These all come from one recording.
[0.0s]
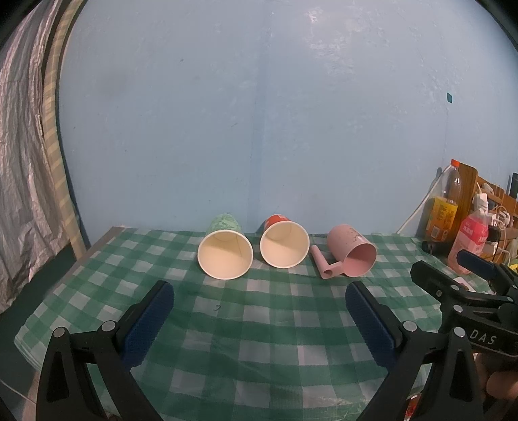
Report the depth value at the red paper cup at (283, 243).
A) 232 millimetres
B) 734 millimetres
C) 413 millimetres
C) 413 millimetres
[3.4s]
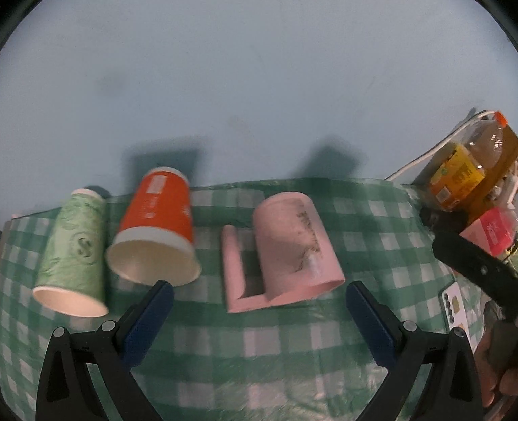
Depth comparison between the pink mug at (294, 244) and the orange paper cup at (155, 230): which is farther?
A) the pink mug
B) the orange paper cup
A) the pink mug
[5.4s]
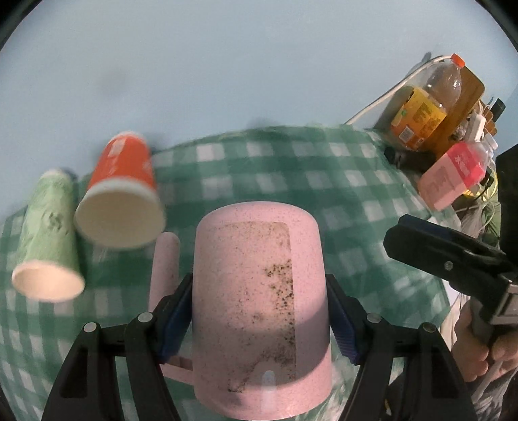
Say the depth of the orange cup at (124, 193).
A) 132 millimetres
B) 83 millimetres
A) 132 millimetres
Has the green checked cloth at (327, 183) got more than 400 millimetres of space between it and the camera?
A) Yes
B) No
B) No
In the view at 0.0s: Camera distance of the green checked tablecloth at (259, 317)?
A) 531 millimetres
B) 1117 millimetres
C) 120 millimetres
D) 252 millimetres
D) 252 millimetres
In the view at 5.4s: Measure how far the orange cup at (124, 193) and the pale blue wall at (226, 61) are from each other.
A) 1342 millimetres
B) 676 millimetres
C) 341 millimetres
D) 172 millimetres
D) 172 millimetres
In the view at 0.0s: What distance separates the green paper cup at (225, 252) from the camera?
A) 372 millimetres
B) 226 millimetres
A) 372 millimetres
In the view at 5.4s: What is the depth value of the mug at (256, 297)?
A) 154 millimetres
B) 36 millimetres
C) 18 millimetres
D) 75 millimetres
D) 75 millimetres
